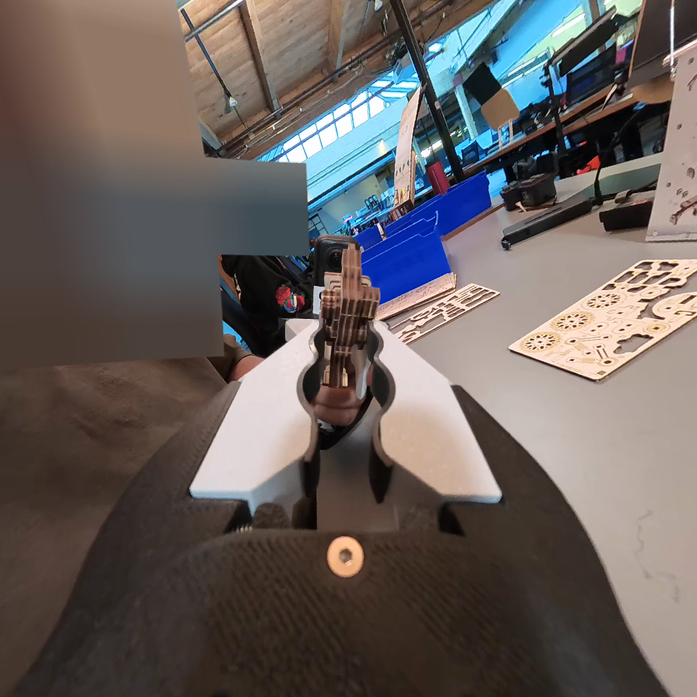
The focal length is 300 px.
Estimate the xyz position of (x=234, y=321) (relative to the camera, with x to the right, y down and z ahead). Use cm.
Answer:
(-47.8, -11.2, 125.6)

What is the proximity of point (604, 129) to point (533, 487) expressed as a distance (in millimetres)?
2578

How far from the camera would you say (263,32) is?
384.2 centimetres

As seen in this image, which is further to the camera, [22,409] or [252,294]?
[252,294]

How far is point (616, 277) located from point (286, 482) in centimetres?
38.5

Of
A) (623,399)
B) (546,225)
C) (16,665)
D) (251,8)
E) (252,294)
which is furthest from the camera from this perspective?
(251,8)

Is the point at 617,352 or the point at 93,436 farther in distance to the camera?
the point at 617,352

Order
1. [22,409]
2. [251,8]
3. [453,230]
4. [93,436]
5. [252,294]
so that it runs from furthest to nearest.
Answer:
1. [251,8]
2. [252,294]
3. [453,230]
4. [93,436]
5. [22,409]

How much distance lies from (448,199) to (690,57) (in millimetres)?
654

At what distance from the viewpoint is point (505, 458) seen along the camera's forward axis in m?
0.071

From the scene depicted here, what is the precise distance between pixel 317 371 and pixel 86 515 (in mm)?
144

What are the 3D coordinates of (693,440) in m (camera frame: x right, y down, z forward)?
(0.180, 0.048, 0.157)

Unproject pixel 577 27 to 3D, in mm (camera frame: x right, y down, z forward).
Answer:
(3676, -5162, 4871)

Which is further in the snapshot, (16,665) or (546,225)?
(546,225)

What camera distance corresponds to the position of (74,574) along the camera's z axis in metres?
0.128

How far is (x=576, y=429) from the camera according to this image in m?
0.195

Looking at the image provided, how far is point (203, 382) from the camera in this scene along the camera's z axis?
29.6 centimetres

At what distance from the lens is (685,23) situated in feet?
0.953

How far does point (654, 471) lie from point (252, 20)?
15.742 ft

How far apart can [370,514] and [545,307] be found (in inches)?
11.13

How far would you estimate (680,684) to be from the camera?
0.100 m

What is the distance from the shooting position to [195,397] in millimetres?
272

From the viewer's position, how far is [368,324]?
13.0 centimetres
